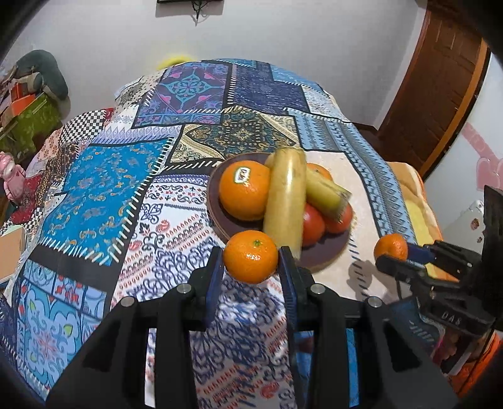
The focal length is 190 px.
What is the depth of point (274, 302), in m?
0.163
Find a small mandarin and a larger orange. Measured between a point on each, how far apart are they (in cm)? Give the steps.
Small mandarin: at (251, 256), depth ≈ 10.7 cm
Larger orange: at (244, 195), depth ≈ 18.8 cm
Gap in the image plane ≈ 3.9 cm
Depth gap = 18.8 − 10.7 = 8.1 cm
Straight-line distance = √(gap in the image plane² + depth gap²) = √(3.9² + 8.1²) = 9.0 cm
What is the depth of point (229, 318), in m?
0.148
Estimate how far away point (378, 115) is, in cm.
176.9
